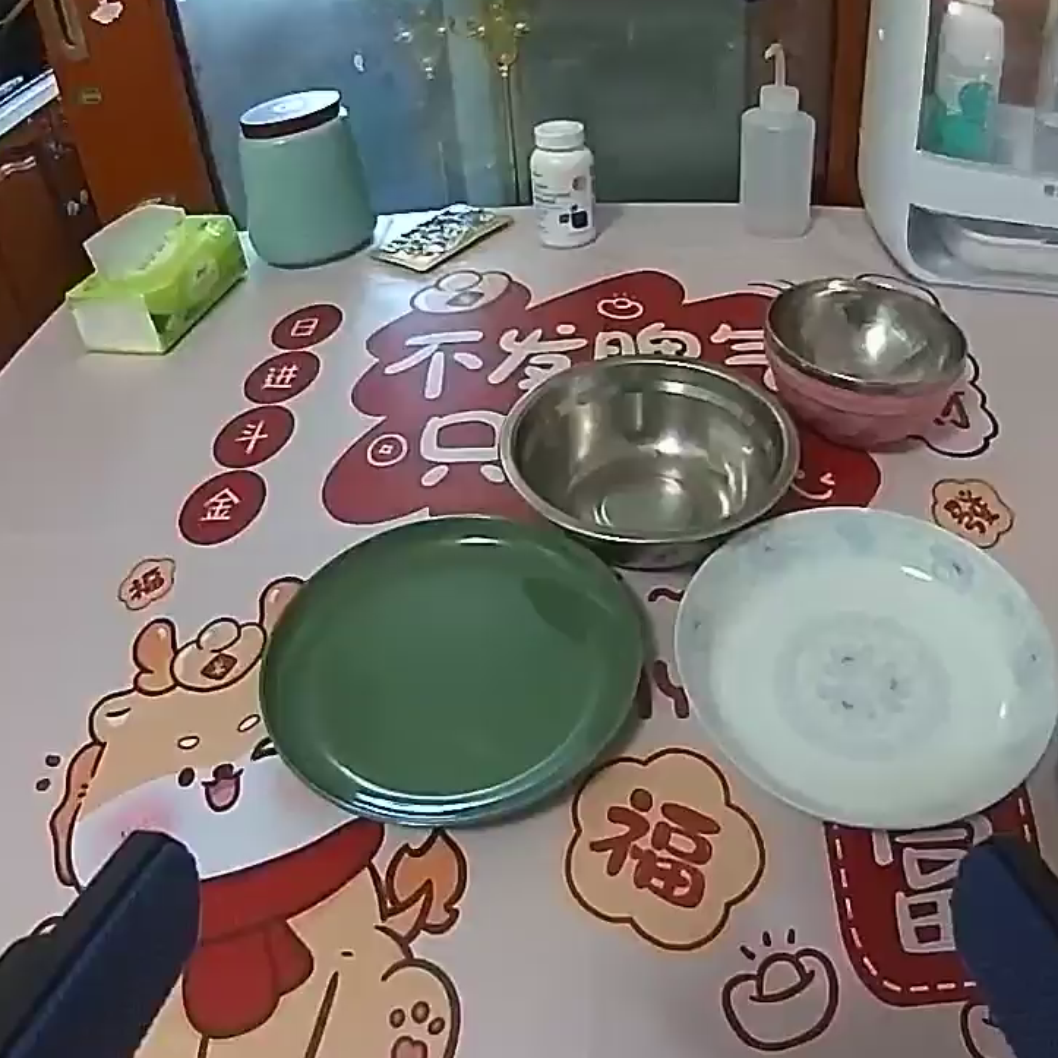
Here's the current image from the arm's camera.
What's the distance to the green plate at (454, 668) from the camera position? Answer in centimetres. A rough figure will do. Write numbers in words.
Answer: Forty-two centimetres.
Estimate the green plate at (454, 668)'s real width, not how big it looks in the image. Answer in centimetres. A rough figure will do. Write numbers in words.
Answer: Eighteen centimetres.
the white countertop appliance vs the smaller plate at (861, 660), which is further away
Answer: The white countertop appliance.
